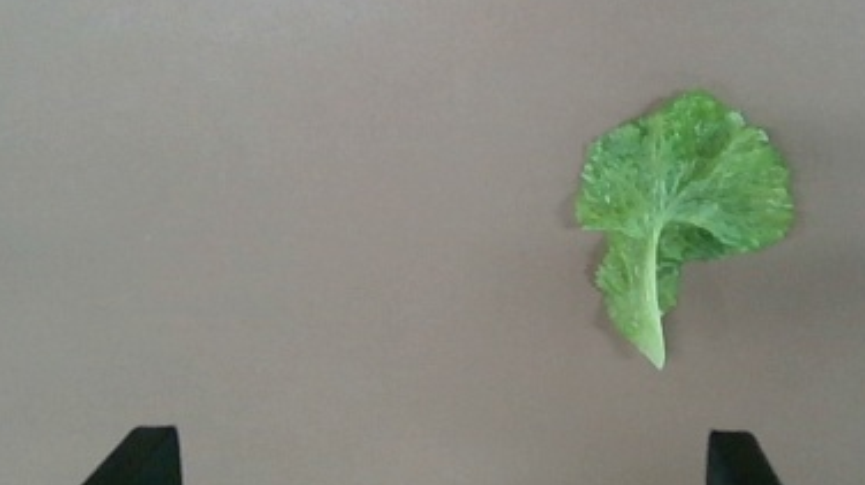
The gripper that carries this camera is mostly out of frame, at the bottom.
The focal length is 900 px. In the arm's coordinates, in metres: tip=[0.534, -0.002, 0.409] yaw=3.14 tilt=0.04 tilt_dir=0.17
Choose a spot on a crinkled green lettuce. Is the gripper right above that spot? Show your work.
Crinkled green lettuce: pixel (684, 182)
Going straight down, the gripper lands at: (510, 180)
Error right in the picture ≈ 0.110 m
Error up in the picture ≈ -0.001 m
Picture right, in the arm's axes = (cos(yaw), sin(yaw)) = (cos(3.14), sin(3.14)) = (-1.000, 0.002)
Picture up, in the arm's axes = (-sin(yaw), cos(yaw)) = (-0.002, -1.000)
Move = error right × picture right + error up × picture up = 0.110 × (-1.000, 0.002) + (-0.001) × (-0.002, -1.000) = (-0.110, 0.001) m
Target = tip + move = (0.534, -0.002) + (-0.110, 0.001) = (0.424, -0.001) m
Distance to move = √((-0.110)² + 0.001²) = 0.110 m
Lined up (within 0.02 m)? 0.110 ≥ 0.02, so no
